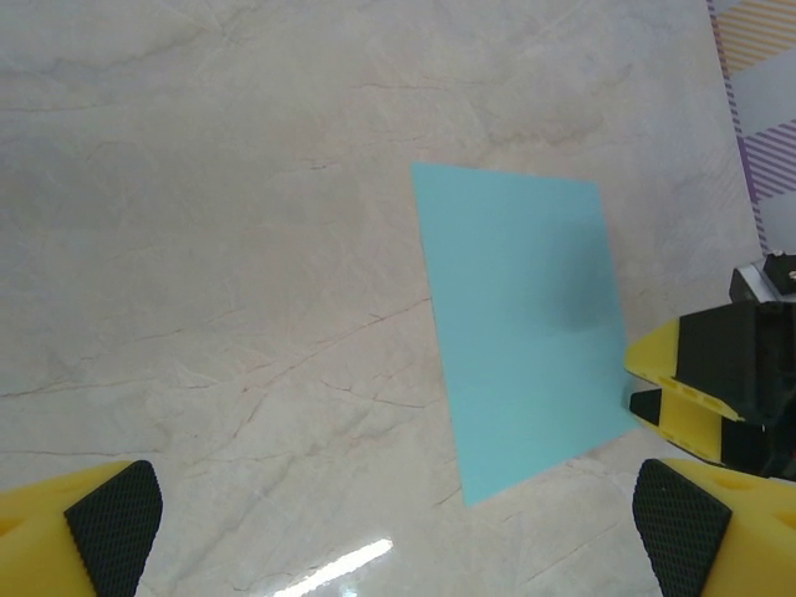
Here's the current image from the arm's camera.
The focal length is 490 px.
Right now, the paper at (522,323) is 23 centimetres from the gripper tips.
